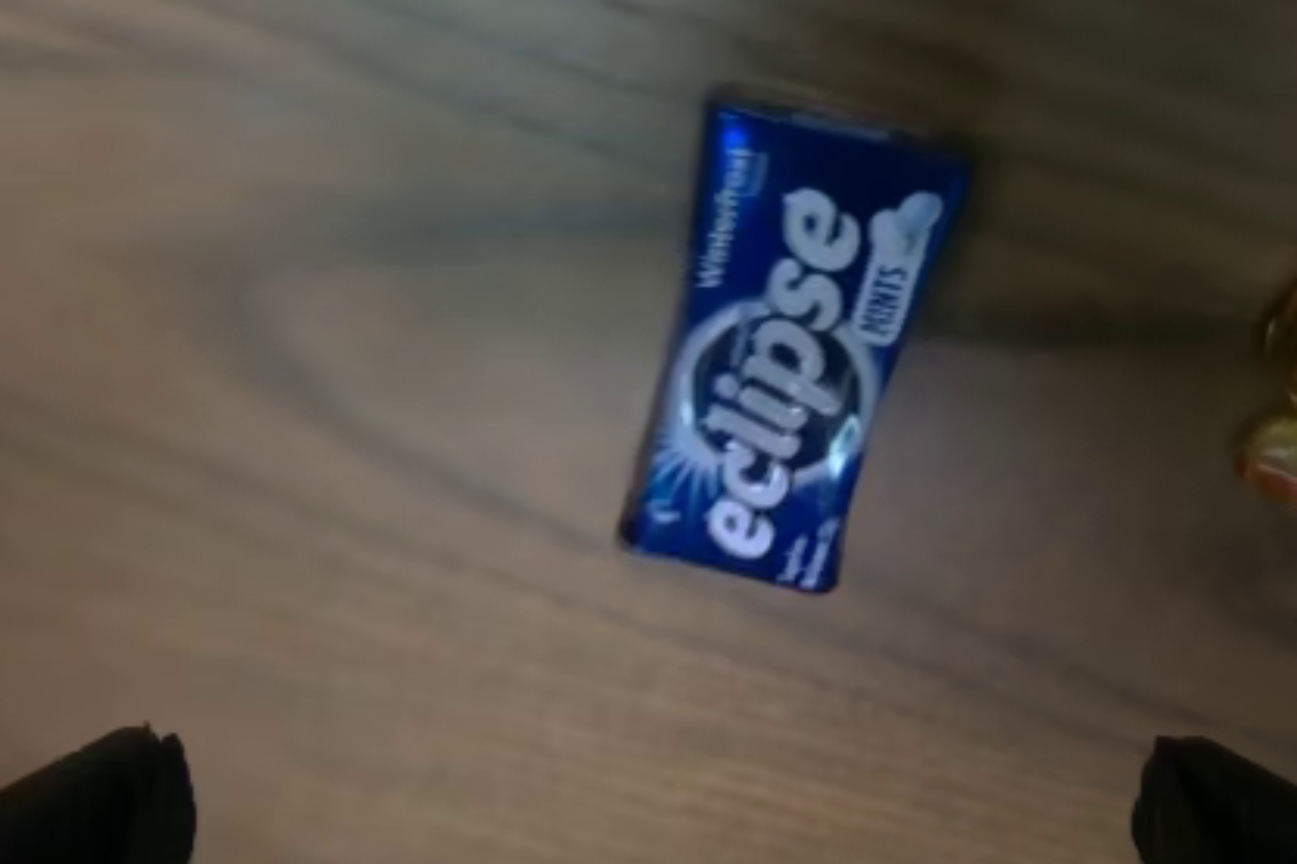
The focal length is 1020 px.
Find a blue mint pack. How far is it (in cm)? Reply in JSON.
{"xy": [827, 198], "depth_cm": 15.3}
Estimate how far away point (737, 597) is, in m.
0.20
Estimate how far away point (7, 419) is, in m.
0.20
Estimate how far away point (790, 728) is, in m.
0.21
